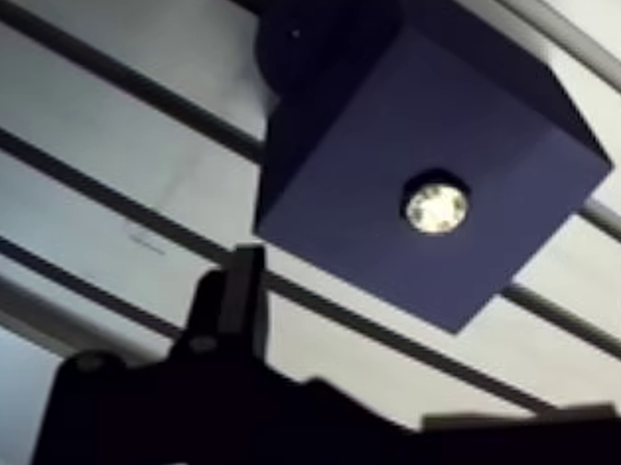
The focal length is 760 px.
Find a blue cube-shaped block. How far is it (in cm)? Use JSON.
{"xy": [418, 97], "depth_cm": 19.3}
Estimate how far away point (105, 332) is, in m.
0.329
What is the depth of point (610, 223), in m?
0.306
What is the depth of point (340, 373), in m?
0.342
